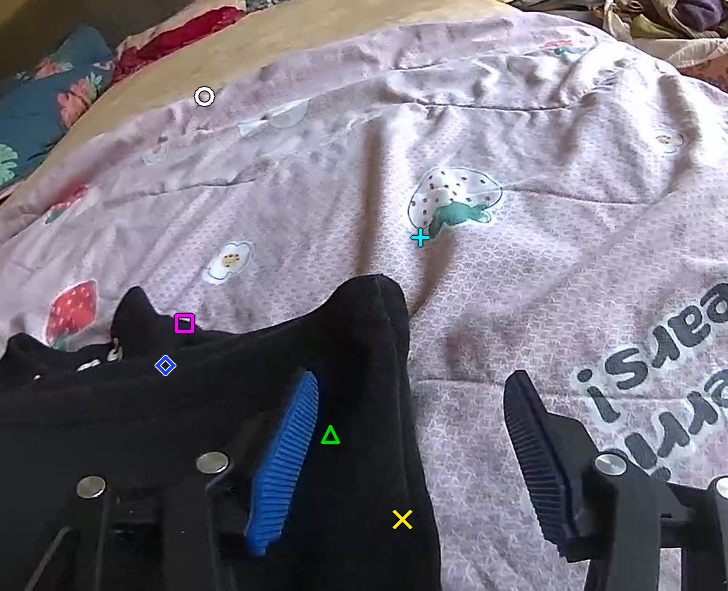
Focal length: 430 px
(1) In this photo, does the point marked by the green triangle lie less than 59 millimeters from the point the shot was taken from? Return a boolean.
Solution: False
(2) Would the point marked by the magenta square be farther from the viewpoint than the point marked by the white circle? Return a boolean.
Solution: False
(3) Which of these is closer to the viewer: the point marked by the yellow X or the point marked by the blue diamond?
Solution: The point marked by the yellow X.
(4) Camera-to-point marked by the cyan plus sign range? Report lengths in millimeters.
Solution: Roughly 211 millimeters.
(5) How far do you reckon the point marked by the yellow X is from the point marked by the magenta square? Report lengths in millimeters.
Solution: Roughly 149 millimeters.
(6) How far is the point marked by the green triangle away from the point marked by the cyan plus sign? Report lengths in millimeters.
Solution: Roughly 112 millimeters.
